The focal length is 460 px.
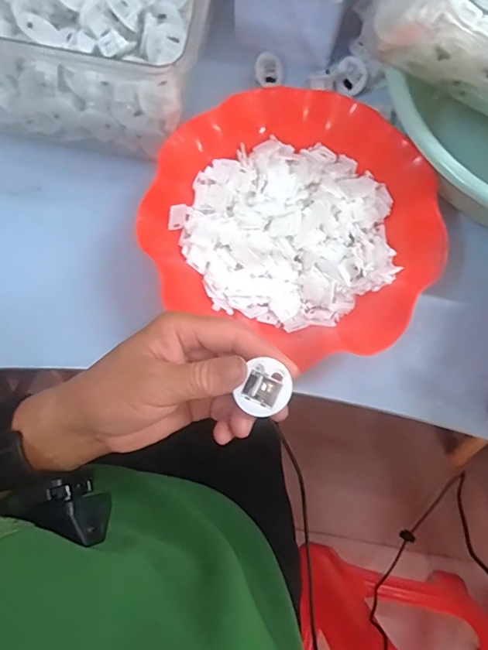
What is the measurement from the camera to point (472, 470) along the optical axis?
3.504 feet

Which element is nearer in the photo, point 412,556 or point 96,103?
point 96,103

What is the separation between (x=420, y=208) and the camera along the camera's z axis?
36.3cm

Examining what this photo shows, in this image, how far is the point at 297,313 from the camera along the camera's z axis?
1.272 feet

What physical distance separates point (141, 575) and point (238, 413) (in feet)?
0.384

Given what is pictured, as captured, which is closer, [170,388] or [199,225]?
[170,388]

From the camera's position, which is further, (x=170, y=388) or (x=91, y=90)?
(x=91, y=90)

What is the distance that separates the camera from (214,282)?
374 mm

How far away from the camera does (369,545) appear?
1.013m

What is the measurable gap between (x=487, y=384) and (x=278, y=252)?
204mm

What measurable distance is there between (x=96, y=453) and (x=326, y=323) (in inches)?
7.85

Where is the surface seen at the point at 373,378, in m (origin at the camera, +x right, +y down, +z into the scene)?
(0.110, 0.045, 0.393)

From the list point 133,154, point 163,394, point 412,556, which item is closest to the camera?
point 163,394

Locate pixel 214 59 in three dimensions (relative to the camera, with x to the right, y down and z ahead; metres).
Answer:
(-0.029, -0.267, 0.465)

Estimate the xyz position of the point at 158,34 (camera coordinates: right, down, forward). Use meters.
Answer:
(-0.062, -0.212, 0.337)

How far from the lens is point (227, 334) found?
0.268 metres

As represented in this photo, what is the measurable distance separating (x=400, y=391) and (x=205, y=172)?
245 mm

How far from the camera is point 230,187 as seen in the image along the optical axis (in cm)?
38.5

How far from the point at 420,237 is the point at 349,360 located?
0.379 ft

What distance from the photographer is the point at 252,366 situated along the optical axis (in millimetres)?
258

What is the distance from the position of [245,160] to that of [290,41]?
0.156m

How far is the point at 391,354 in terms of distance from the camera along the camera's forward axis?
39.8 centimetres

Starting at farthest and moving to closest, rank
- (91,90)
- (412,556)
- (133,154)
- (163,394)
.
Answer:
(412,556) > (133,154) > (91,90) > (163,394)
